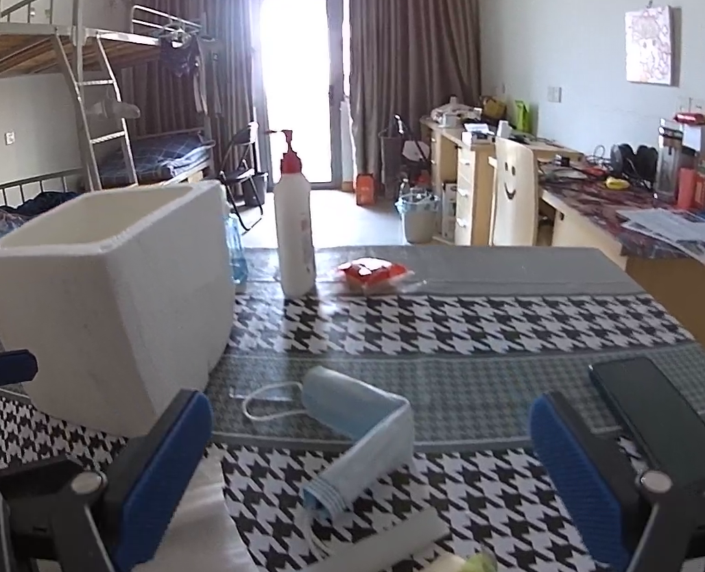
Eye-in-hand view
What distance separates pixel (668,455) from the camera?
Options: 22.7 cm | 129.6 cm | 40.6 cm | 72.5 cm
22.7 cm
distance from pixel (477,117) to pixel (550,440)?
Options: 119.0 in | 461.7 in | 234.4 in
119.0 in
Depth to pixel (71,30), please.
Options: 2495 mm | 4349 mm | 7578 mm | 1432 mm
1432 mm
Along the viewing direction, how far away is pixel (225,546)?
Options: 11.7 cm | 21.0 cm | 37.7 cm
21.0 cm
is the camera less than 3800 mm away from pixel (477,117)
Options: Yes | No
Yes
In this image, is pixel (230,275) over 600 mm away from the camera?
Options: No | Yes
No
